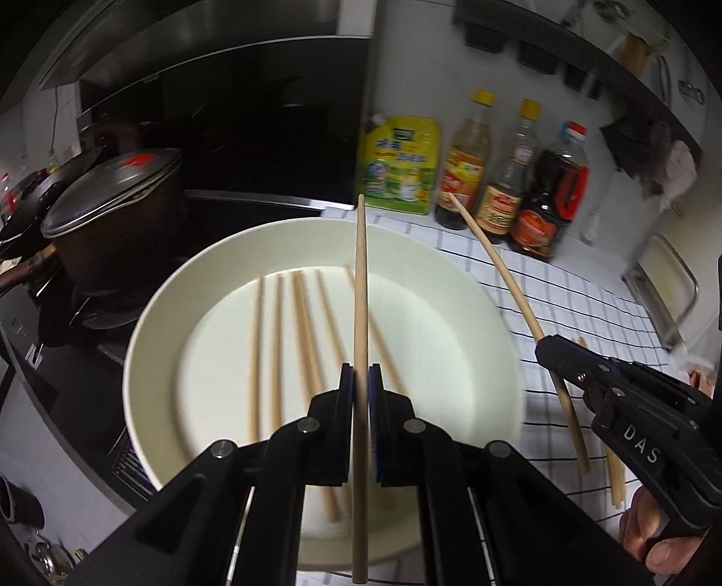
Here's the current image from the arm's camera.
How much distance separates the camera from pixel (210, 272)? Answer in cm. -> 23.7 centimetres
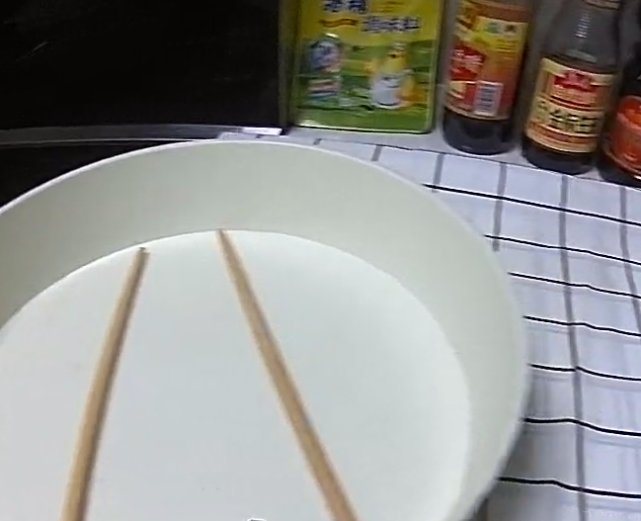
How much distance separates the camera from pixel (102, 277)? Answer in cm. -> 34.2 centimetres
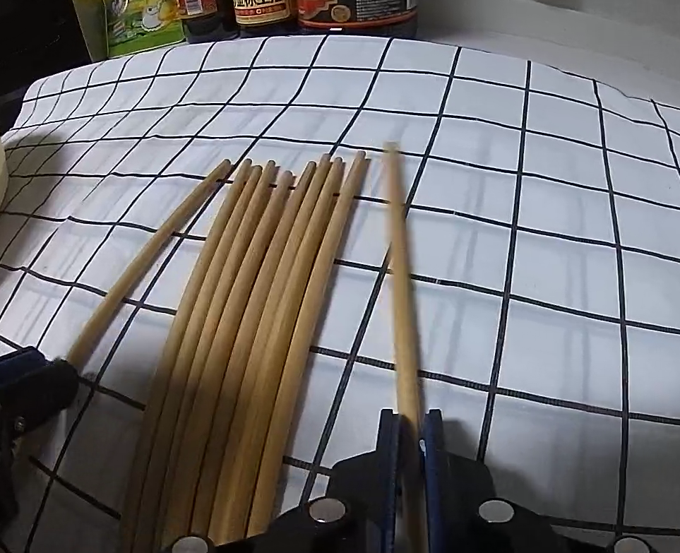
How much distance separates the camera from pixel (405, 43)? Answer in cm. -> 26.7 centimetres
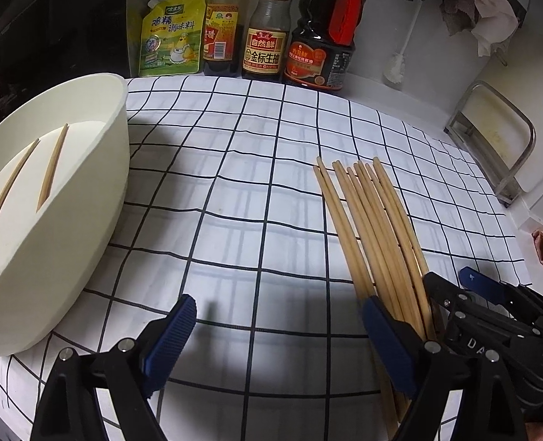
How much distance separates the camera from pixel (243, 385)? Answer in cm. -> 10.7 centimetres
